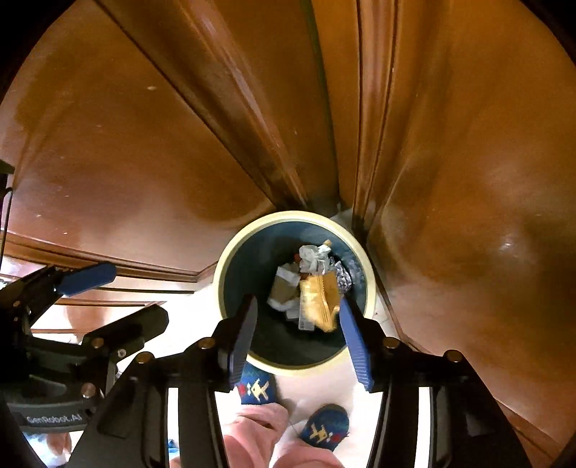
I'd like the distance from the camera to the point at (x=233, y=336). 89 mm
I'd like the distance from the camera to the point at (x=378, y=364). 71 mm
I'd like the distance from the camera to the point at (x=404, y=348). 77 mm
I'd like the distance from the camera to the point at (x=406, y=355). 73 mm
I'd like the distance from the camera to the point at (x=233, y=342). 84 mm
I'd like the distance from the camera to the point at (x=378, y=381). 65 mm
